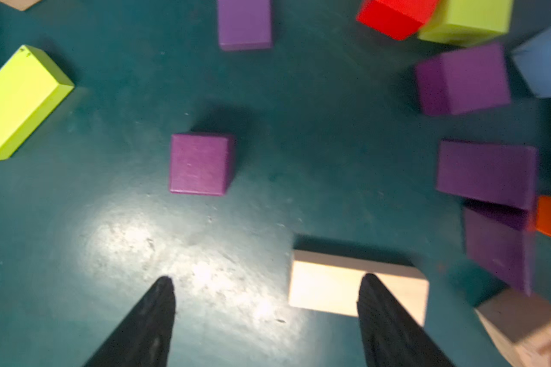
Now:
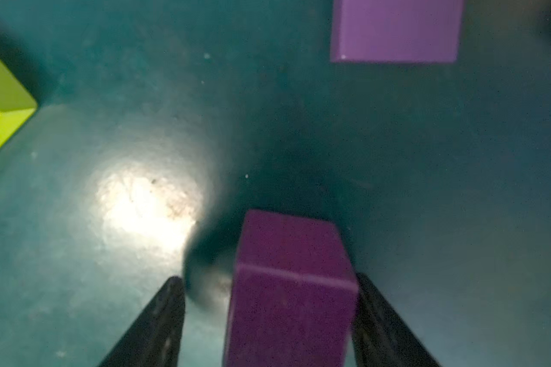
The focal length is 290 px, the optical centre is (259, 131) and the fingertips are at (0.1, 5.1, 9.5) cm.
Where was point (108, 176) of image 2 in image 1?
[111, 120]
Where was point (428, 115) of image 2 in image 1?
[276, 72]
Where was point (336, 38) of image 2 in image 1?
[218, 35]
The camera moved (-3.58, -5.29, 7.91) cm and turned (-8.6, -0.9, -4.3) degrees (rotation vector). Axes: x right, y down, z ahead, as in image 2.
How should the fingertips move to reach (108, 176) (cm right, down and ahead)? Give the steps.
Same point in image 1: (111, 120)
Lens distortion: small
With the camera's turn undone = (111, 120) rotated by (8.6, 0.9, 4.3) degrees = (117, 65)
Parallax in y = 65 - 176 = -111 px
Pixels from centre = 65 - 131 = -66 px
Depth = (focal length * move down - pixels from centre * move ahead) / parallax = (290 * (-5.29) - (-66) * 7.91) / (-111) = (-1534.1 - (-522.06)) / (-111) = -1012.04 / (-111) = 9.1 cm
Right of the camera = (x - centre x) * depth / focal length = (108 - 259) * 9.1 / 290 = -4.7 cm
Down from the camera = (y - centre y) * depth / focal length = (176 - 131) * 9.1 / 290 = 1.4 cm
Offset = (right, down, depth) - fingertips = (-4.7, 1.4, 9.1) - (0.1, 5.1, 9.5) = (-4.8, -3.7, -0.4) cm
If I closed now, would that point be between the fingertips? no
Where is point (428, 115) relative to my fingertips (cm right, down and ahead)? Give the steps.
Same point in image 1: (276, 72)
Lens distortion: small
With the camera's turn undone = (276, 72) rotated by (8.6, 0.9, 4.3) degrees = (288, 27)
Parallax in x = 288 - 428 = -140 px
Pixels from centre = 288 - 259 = 29 px
Depth = (focal length * move right - pixels from centre * move ahead) / parallax = (290 * (-3.58) - 29 * 7.91) / (-140) = (-1038.2 - 229.39) / (-140) = -1267.59 / (-140) = 9.1 cm
Right of the camera = (x - centre x) * depth / focal length = (428 - 259) * 9.1 / 290 = 5.3 cm
Down from the camera = (y - centre y) * depth / focal length = (115 - 131) * 9.1 / 290 = -0.5 cm
Offset = (right, down, depth) - fingertips = (5.3, -0.5, 9.1) - (0.1, 5.1, 9.5) = (5.2, -5.6, -0.4) cm
If I closed now, would that point be between the fingertips? no
